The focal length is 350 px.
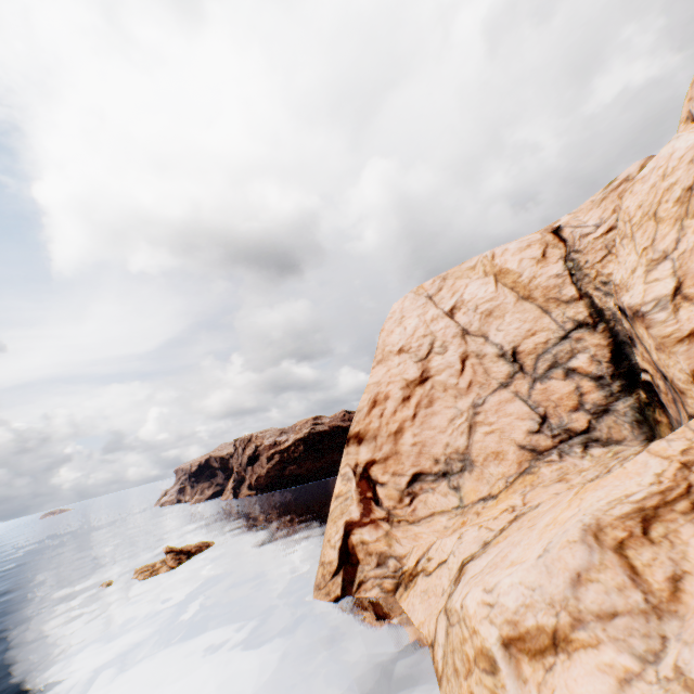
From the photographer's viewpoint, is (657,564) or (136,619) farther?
(136,619)

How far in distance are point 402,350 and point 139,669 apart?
116ft

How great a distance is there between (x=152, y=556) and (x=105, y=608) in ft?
58.9

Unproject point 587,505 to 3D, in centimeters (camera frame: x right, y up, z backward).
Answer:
(957, -633, -1383)

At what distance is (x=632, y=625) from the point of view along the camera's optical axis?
32.3 ft

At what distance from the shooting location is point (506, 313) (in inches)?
1351

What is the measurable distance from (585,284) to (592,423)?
11179 millimetres

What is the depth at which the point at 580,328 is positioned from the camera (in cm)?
2861

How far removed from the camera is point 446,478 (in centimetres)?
3253

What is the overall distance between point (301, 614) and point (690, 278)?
102 feet

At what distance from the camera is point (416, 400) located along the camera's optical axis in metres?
37.9

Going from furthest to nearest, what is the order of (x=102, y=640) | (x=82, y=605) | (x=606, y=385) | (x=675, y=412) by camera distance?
(x=82, y=605)
(x=102, y=640)
(x=606, y=385)
(x=675, y=412)

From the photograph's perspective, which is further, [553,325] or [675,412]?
[553,325]

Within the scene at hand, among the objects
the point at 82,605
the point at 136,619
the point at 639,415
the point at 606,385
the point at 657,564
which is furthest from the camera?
the point at 82,605

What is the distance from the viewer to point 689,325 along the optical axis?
16.4 metres

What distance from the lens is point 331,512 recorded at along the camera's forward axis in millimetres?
33812

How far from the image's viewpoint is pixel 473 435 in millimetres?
31906

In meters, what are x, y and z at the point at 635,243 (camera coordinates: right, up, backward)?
(17.36, 6.22, -20.84)

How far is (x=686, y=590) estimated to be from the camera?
9.97 metres

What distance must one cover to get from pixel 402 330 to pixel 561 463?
22.7 metres

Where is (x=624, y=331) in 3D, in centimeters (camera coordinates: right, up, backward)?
(2080, 118, -2605)

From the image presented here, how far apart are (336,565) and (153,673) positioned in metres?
13.2

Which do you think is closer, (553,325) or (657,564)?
(657,564)
